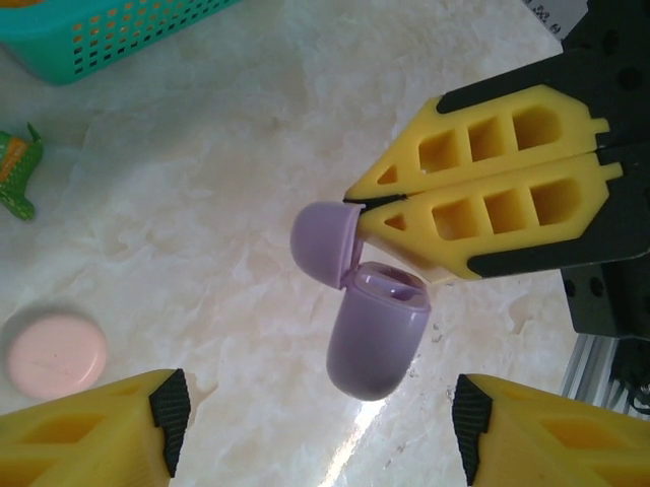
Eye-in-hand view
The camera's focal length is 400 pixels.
Q: I'd like the distance from the camera to the spot at (146, 184). (in mm) Roughly is fine. Format: JSON
A: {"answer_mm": 278}
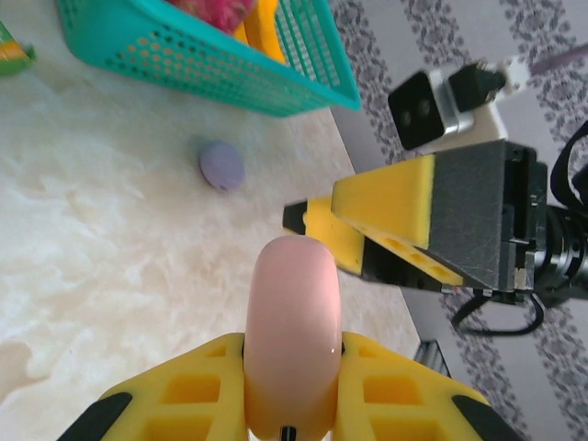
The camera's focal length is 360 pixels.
Q: I'd like the distance from the camera to the spot at (418, 31). (in mm) Roughly is fine. Format: JSON
A: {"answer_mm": 647}
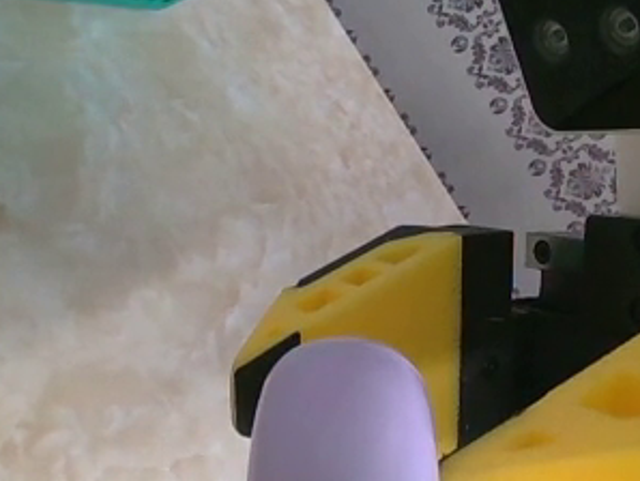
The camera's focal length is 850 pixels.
Q: I'd like the distance from the camera to the spot at (263, 121). (in mm) Roughly is fine. Format: JSON
A: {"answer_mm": 491}
